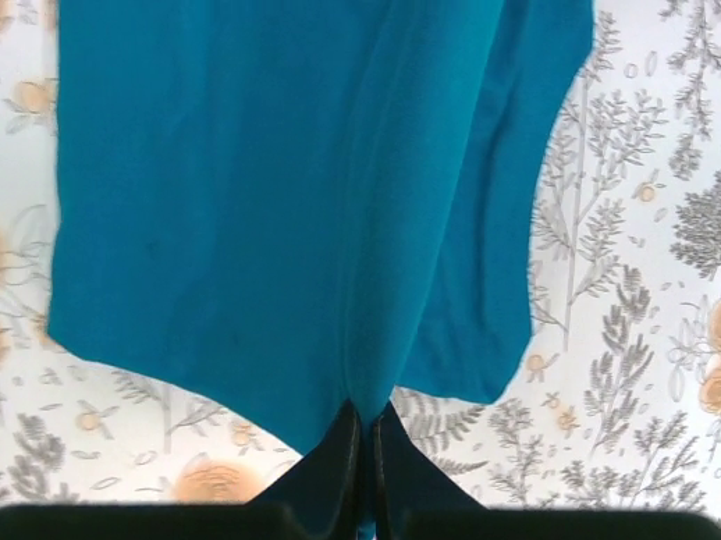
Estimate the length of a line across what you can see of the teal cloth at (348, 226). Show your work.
Actual size: about 22.5 cm
Edges: (61, 226), (529, 226)
Apparent size = 529 - 61 = 468 px
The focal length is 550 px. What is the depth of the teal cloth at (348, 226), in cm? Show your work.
Depth = focal length * actual size / apparent size = 550 * 22.5 / 468 = 26.4 cm
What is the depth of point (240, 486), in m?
0.293
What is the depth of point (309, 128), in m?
0.248
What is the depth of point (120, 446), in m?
0.278
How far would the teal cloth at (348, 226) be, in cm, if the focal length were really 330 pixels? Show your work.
Depth = focal length * actual size / apparent size = 330 * 22.5 / 468 = 15.9 cm
